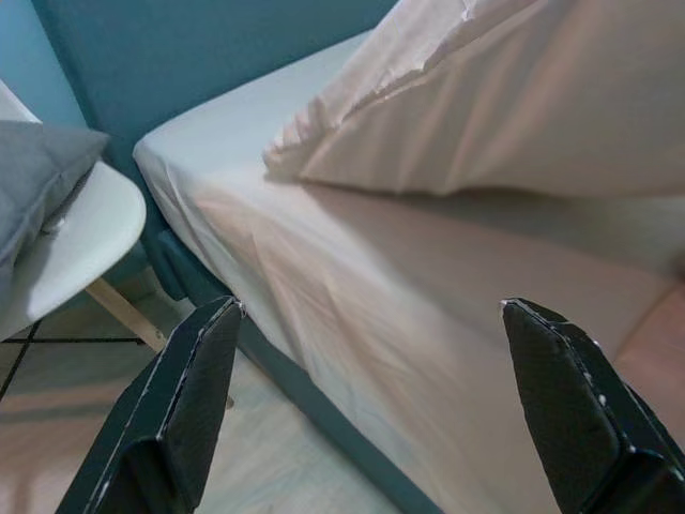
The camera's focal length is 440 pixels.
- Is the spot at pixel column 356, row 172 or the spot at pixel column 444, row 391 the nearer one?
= spot at pixel column 444, row 391
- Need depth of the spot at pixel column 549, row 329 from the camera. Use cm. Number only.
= 9.1
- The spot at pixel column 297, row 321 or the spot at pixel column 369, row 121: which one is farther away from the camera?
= spot at pixel column 297, row 321
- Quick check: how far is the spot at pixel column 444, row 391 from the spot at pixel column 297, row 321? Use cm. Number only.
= 19.6
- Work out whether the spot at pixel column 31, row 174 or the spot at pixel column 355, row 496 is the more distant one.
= spot at pixel column 355, row 496
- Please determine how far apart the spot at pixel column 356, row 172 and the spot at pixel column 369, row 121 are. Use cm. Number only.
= 7.4
